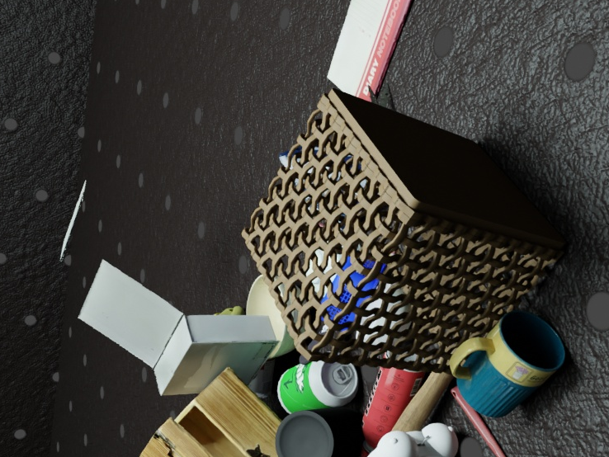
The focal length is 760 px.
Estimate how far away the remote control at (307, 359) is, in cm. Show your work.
Edges: (337, 311), (299, 361)
Actual size across the view ~ 10.1 cm
Apparent size = sqrt((337 - 299)**2 + (361 - 311)**2) = 63 px
Distance = focal length * actual size / apparent size = 760 * 10.1 / 63 = 121.8 cm
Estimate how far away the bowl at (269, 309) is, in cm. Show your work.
Edges: (253, 281), (286, 353)
Actual size across the view ~ 14.2 cm
Apparent size = sqrt((286 - 253)**2 + (353 - 281)**2) = 79 px
Distance = focal length * actual size / apparent size = 760 * 14.2 / 79 = 136.6 cm
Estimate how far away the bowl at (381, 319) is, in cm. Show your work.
Edges: (385, 285), (385, 342)
Actual size across the view ~ 8.2 cm
Apparent size = 342 - 285 = 57 px
Distance = focal length * actual size / apparent size = 760 * 8.2 / 57 = 109.3 cm
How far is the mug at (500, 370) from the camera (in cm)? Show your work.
Edges: (463, 397), (550, 325)
Actual size across the view ~ 13.0 cm
Apparent size = sqrt((550 - 463)**2 + (397 - 325)**2) = 113 px
Distance = focal length * actual size / apparent size = 760 * 13.0 / 113 = 87.4 cm
